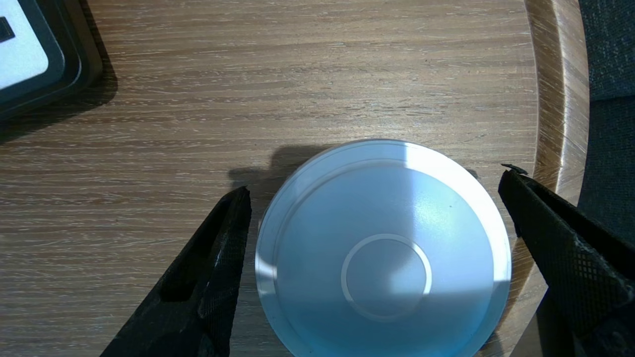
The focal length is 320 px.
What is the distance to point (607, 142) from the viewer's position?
0.478m

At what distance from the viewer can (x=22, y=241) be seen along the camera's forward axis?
0.164 m

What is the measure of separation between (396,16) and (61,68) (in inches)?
5.87

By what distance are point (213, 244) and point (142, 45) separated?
129mm

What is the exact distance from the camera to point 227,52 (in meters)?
0.155

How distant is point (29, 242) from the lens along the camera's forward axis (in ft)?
0.538

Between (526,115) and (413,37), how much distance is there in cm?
6.4

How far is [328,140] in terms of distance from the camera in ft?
0.495

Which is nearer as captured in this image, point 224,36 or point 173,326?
point 173,326

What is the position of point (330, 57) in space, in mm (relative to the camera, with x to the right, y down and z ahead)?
(5, -58, 152)

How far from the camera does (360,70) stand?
15.1 centimetres

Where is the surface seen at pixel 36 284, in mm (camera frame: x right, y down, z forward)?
(-147, 55, 165)

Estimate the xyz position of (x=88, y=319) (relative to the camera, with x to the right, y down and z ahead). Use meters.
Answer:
(-0.120, 0.073, 0.165)

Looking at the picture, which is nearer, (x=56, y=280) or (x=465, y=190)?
(x=465, y=190)

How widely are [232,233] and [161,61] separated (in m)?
0.118

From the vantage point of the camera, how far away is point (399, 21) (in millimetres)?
151

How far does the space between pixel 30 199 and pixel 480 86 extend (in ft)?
0.758

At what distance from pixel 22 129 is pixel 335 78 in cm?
15.9

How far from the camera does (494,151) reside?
14.8 cm

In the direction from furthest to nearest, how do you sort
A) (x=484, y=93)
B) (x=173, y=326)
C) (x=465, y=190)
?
1. (x=484, y=93)
2. (x=465, y=190)
3. (x=173, y=326)

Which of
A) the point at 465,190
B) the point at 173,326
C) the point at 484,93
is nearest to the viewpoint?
the point at 173,326

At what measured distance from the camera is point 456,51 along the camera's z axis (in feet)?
0.491

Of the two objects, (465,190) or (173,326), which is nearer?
(173,326)
